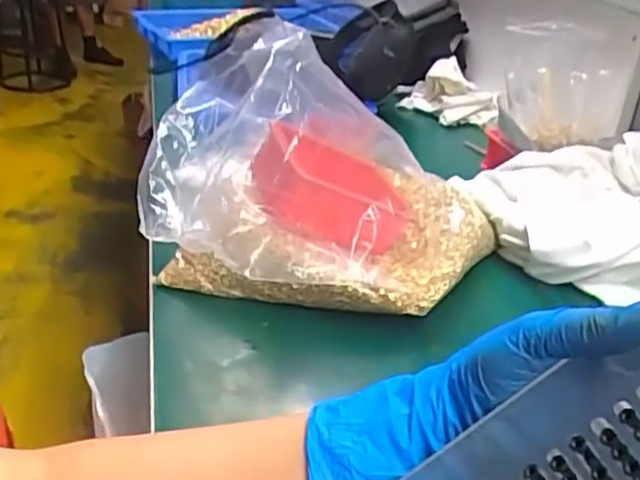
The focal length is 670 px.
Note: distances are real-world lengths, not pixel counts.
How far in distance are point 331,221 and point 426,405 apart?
291 millimetres

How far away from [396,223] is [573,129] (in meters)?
0.359

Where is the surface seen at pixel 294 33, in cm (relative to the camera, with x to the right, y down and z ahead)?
(-2.4, -19.4, 63.1)

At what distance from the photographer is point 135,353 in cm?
70.2

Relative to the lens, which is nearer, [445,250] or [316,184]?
[316,184]

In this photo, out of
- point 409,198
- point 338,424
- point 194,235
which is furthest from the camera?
point 409,198

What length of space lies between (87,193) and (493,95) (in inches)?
78.07

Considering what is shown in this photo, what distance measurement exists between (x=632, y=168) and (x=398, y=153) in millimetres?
255

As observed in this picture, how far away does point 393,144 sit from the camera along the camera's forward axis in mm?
699

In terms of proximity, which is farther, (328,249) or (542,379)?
(328,249)

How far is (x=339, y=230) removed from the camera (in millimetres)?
595

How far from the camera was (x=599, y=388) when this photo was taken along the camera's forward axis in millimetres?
273

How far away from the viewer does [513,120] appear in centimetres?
86.2

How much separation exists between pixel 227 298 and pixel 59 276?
171.6 cm

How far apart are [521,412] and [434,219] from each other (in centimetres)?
38.1

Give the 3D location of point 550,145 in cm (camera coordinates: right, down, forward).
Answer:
(28.5, -11.7, 82.9)

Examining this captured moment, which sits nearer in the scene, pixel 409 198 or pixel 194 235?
pixel 194 235

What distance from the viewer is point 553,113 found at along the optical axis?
84.3cm

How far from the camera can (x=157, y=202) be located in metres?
0.591

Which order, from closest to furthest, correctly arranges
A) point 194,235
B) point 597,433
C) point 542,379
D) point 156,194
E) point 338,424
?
1. point 597,433
2. point 542,379
3. point 338,424
4. point 194,235
5. point 156,194

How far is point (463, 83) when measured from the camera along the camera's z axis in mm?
1149

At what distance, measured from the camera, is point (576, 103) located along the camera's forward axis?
32.89 inches

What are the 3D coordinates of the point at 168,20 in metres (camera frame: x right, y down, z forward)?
(-0.408, -0.592, 1.812)
